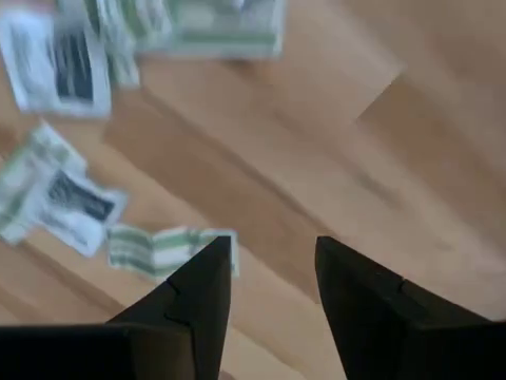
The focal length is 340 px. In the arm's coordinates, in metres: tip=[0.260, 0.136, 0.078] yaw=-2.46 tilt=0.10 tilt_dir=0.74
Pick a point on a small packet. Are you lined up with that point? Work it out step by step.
Small packet: at (53, 52)
Where the gripper would land: (281, 167)
Error right in the image ≈ -0.117 m
Error up in the image ≈ 0.060 m
Image right, in the arm's axes = (cos(yaw), sin(yaw)) = (cos(-2.46), sin(-2.46)) = (-0.777, -0.630)
Image up, in the arm's axes = (-sin(yaw), cos(yaw)) = (0.630, -0.777)
Move = error right × image right + error up × image up = -0.117 × (-0.777, -0.630) + 0.060 × (0.630, -0.777) = (0.129, 0.027) m
Goal = tip + move = (0.260, 0.136) + (0.129, 0.027) = (0.389, 0.163) m
Distance to move = √(0.129² + 0.027²) = 0.132 m
Lined up (within 0.02 m)? 0.132 ≥ 0.02, so no
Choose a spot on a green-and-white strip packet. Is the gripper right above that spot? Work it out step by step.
Green-and-white strip packet: at (3, 206)
Where the gripper would land: (281, 167)
Error right in the image ≈ -0.165 m
Error up in the image ≈ -0.026 m
Image right, in the arm's axes = (cos(yaw), sin(yaw)) = (cos(-2.46), sin(-2.46)) = (-0.777, -0.630)
Image up, in the arm's axes = (-sin(yaw), cos(yaw)) = (0.630, -0.777)
Move = error right × image right + error up × image up = -0.165 × (-0.777, -0.630) + (-0.026) × (0.630, -0.777) = (0.112, 0.124) m
Goal = tip + move = (0.260, 0.136) + (0.112, 0.124) = (0.372, 0.260) m
Distance to move = √(0.112² + 0.124²) = 0.167 m
Lined up (within 0.02 m)? 0.167 ≥ 0.02, so no
